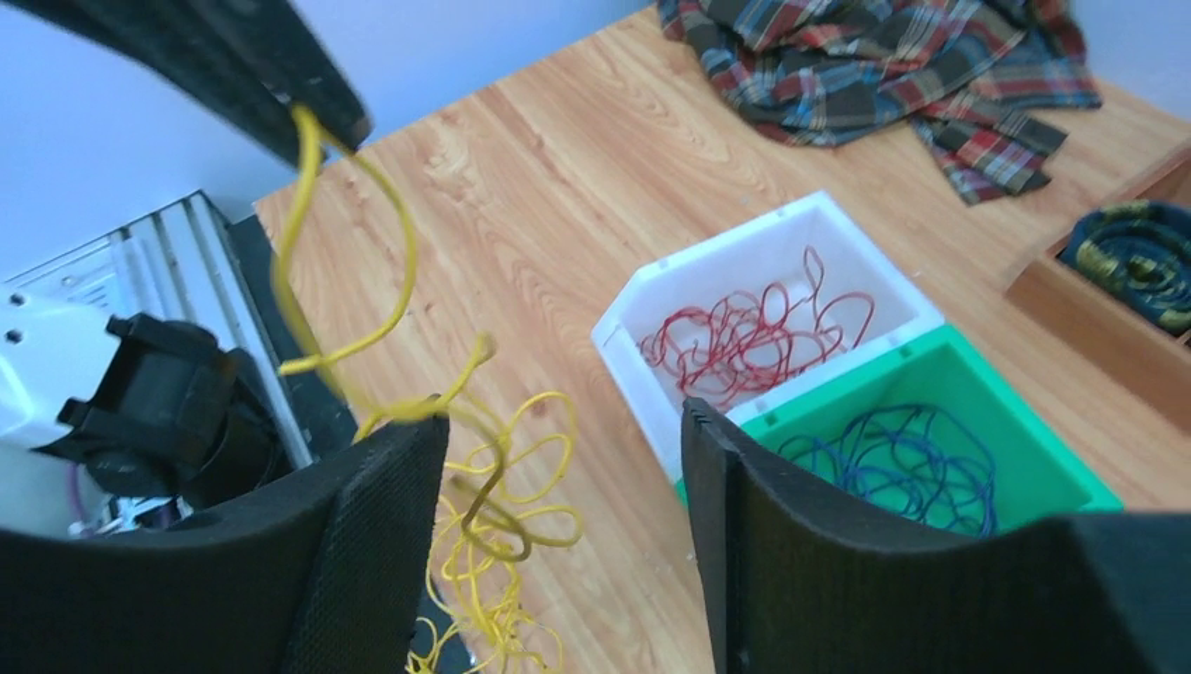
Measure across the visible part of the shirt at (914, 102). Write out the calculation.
Physical span ≈ 32.2 cm
Opposite edges: (725, 102), (1101, 102)
Span in pixels = 1101 - 725 = 376 px
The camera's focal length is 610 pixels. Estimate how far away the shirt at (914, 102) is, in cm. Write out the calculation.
Distance from the camera = focal length × physical span / span in pixels = 610 × 32.2 / 376 = 52.2 cm
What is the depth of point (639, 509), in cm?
38.7
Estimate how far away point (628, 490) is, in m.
0.40
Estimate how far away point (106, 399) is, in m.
0.29
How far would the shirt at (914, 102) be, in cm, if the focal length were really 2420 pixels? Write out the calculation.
Distance from the camera = focal length × physical span / span in pixels = 2420 × 32.2 / 376 = 207.2 cm
